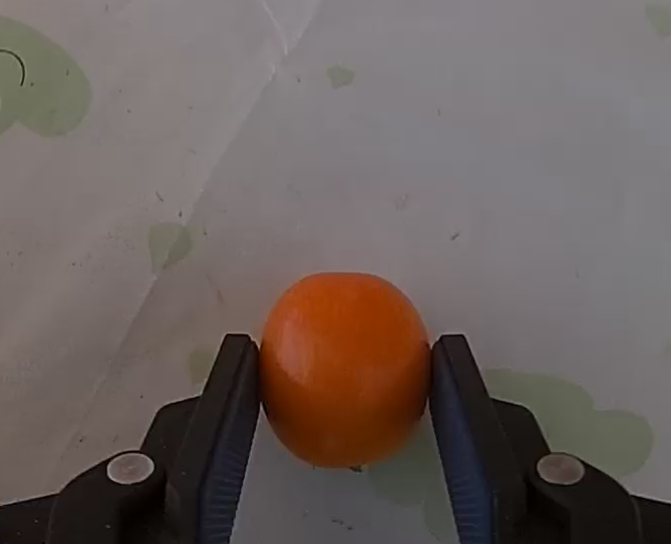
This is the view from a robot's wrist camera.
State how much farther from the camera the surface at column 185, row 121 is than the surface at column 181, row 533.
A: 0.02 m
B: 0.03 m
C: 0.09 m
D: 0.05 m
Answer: C
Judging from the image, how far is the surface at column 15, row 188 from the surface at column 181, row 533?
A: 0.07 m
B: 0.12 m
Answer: B
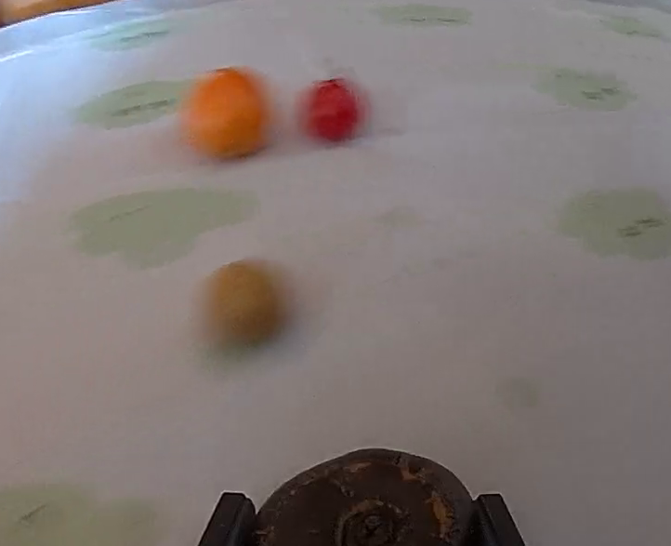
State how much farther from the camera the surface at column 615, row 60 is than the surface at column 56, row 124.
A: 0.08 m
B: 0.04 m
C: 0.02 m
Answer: A
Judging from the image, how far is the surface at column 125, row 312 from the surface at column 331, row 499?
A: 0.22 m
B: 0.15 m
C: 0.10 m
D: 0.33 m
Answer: C
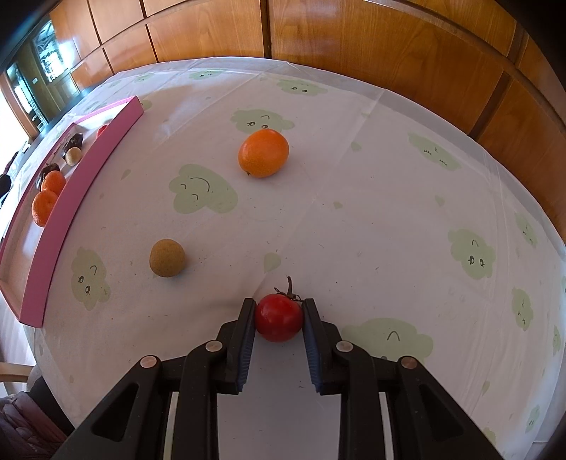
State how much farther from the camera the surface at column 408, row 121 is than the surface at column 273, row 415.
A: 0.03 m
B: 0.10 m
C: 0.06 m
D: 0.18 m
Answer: B
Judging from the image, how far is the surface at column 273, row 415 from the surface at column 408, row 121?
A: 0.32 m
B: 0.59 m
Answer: A
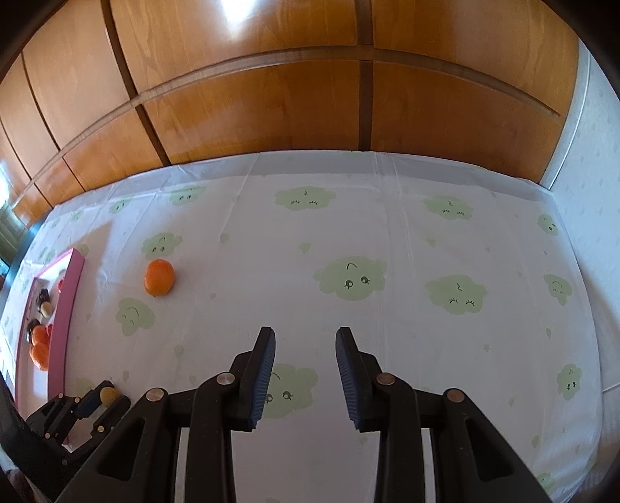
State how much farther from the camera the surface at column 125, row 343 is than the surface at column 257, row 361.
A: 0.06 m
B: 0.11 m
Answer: B
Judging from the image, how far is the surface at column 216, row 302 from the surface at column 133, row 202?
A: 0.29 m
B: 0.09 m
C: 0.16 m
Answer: A
